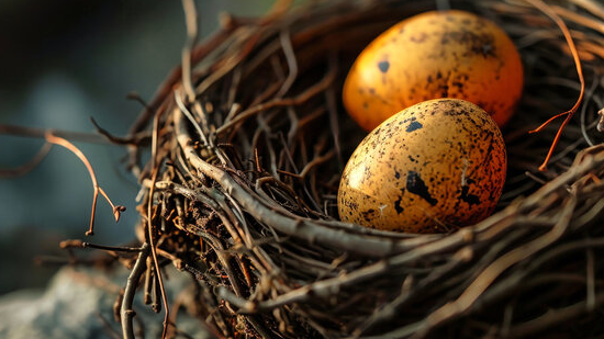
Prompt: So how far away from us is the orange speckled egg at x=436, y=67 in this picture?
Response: 15.0 cm

